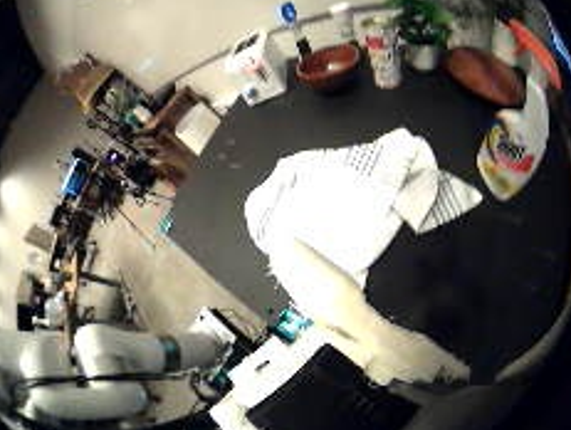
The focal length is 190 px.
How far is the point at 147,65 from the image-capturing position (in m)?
0.940

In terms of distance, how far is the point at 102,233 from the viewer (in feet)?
9.198

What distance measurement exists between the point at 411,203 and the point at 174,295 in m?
1.791

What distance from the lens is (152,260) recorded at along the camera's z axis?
1.729 meters

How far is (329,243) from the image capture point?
1.071 feet

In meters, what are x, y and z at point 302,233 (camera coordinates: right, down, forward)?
(0.033, 0.035, 0.355)

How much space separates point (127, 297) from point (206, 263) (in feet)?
7.139

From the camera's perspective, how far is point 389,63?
33.0cm

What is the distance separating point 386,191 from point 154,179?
3.187 m

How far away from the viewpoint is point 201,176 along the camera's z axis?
1.942 ft

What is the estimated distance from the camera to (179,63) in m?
0.878

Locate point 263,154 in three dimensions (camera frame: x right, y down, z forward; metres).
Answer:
(-0.059, -0.168, 0.502)

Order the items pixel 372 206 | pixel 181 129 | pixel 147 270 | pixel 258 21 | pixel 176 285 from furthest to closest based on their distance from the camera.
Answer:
pixel 147 270 > pixel 176 285 > pixel 181 129 > pixel 258 21 > pixel 372 206

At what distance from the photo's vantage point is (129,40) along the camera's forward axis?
0.680 metres

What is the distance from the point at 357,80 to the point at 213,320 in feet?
2.542

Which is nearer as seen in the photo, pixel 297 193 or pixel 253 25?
pixel 297 193

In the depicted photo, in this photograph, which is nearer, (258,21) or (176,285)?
(258,21)

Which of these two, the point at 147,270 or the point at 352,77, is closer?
the point at 352,77

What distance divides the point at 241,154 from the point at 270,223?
10.90 inches

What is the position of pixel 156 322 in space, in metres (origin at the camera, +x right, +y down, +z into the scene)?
(-1.136, 1.072, 1.392)

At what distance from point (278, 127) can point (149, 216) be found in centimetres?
241.2

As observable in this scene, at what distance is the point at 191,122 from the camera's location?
0.952 meters

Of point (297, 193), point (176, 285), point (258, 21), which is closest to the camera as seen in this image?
point (297, 193)
